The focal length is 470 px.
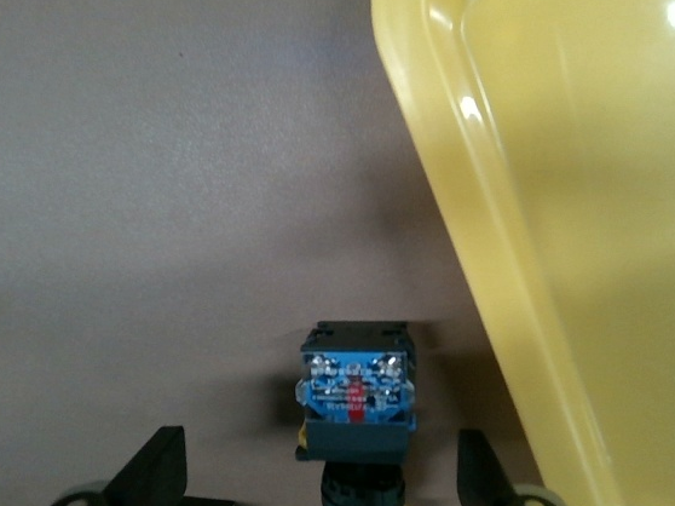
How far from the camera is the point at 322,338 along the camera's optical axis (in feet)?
0.506

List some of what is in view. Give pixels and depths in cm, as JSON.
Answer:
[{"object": "orange-capped push-button switch", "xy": [355, 463], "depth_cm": 15.1}]

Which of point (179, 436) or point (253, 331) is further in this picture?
point (253, 331)

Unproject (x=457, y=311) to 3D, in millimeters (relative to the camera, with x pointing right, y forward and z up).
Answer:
(42, 161, -20)

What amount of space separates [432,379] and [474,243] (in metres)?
0.064

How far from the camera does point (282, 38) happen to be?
0.153m

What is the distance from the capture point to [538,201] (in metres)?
0.148

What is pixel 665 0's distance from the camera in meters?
0.132

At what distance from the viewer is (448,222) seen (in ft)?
0.409

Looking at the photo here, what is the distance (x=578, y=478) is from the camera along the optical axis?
13.4 cm

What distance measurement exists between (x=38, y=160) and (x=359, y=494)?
0.537ft

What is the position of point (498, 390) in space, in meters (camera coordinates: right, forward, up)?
(0.058, 0.164, -0.049)

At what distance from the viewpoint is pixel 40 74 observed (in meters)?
0.169

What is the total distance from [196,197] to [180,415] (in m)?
0.088

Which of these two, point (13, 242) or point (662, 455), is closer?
point (662, 455)

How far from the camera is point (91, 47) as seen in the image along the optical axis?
16.4 centimetres

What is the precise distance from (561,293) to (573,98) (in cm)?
6.2
